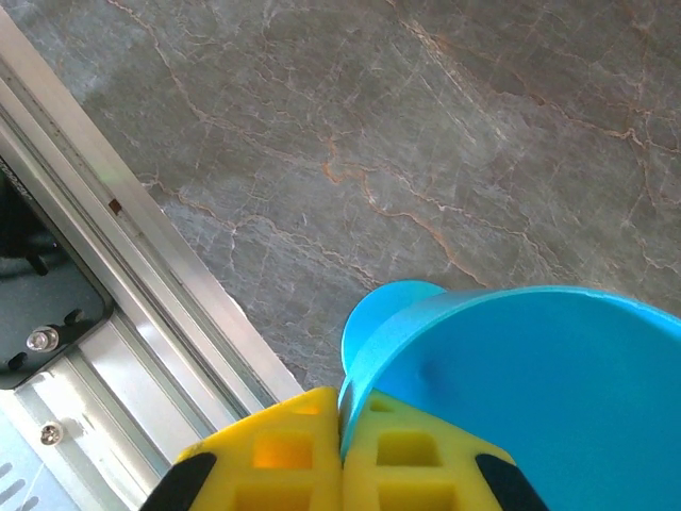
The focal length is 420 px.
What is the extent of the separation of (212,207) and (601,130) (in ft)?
0.756

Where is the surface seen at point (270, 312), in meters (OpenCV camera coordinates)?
(-0.041, 0.033, 0.228)

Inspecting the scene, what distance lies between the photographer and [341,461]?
2.45 inches

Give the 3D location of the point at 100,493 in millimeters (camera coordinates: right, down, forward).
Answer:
(-128, 127, 216)

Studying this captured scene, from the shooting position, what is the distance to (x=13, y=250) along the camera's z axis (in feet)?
0.709

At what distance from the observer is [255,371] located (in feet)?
0.751

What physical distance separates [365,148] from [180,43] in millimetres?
122

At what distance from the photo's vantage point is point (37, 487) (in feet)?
0.708

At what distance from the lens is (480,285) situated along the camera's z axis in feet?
0.768

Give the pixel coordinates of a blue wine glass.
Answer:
(532, 383)

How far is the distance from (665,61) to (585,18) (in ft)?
0.178

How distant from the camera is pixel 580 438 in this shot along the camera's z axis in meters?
0.111

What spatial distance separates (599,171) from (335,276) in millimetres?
166

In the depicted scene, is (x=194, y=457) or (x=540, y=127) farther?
(x=540, y=127)

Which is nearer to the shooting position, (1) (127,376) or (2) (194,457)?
(2) (194,457)

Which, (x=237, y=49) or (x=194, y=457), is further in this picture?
(x=237, y=49)

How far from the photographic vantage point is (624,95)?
245 millimetres

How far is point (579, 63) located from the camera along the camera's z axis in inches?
9.66
